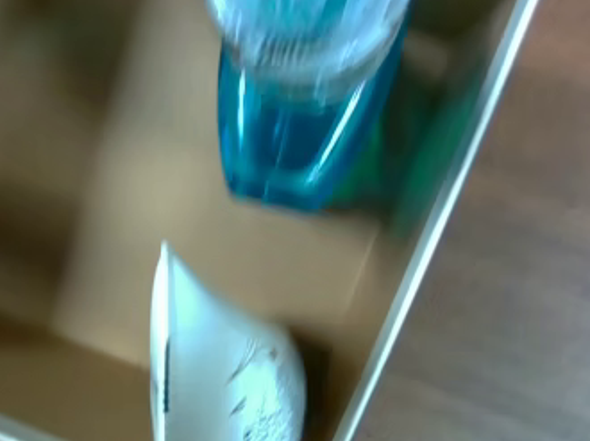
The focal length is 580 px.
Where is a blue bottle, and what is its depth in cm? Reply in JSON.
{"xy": [299, 97], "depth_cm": 14.2}
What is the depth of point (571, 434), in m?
0.26
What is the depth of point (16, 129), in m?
0.28
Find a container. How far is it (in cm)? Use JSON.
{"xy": [22, 159], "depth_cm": 27.9}
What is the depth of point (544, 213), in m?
0.24
